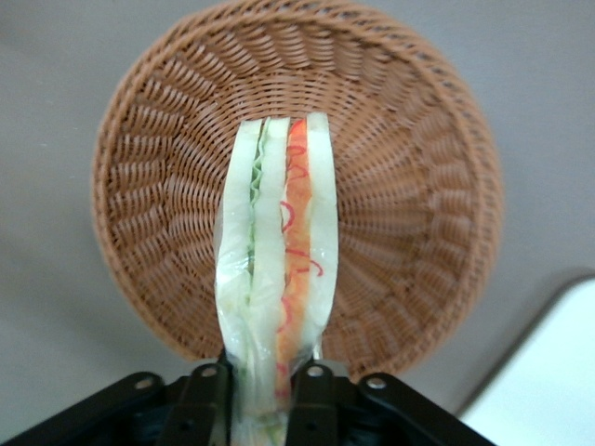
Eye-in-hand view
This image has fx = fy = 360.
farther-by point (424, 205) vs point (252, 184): 13cm
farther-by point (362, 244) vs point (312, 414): 21cm
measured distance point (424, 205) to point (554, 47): 14cm
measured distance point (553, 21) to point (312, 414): 30cm
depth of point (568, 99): 26cm
